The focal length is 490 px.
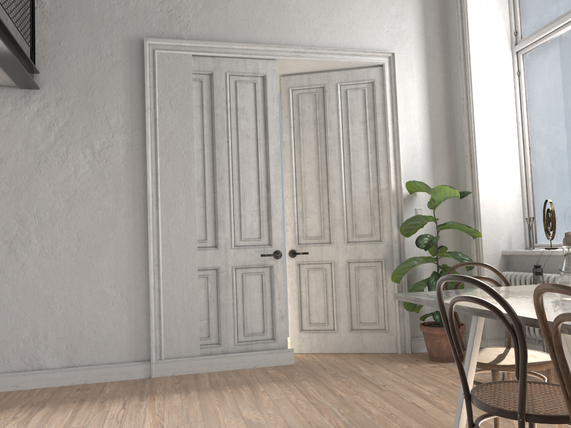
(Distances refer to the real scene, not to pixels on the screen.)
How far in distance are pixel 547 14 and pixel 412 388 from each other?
11.4 feet

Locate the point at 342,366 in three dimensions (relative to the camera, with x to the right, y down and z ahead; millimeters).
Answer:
(496, 1286, 4288)

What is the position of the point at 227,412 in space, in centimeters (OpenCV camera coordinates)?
(-38, 125, 319)

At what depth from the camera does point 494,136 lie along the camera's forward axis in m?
4.69

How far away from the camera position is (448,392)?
11.3 feet

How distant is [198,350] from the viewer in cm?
428

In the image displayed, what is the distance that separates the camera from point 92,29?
427cm

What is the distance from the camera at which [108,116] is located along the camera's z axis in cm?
425

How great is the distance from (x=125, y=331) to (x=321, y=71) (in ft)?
10.2

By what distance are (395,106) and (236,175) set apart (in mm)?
1713

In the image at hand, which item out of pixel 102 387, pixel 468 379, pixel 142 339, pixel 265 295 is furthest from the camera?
pixel 265 295

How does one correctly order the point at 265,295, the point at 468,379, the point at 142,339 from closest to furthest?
the point at 468,379
the point at 142,339
the point at 265,295

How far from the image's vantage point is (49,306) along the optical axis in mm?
4042

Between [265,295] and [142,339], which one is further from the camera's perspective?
[265,295]

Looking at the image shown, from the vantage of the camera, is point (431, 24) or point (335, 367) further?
point (431, 24)

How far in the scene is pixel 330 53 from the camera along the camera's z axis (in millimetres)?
4744

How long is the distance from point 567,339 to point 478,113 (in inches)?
118

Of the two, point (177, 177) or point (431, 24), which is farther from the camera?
point (431, 24)

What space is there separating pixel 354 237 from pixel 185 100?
2.06 metres

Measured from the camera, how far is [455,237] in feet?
16.2

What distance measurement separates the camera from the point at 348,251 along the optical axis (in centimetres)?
485

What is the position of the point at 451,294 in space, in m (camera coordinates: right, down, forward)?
(0.81, 0.37, 2.42)

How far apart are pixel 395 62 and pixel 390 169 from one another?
1059mm
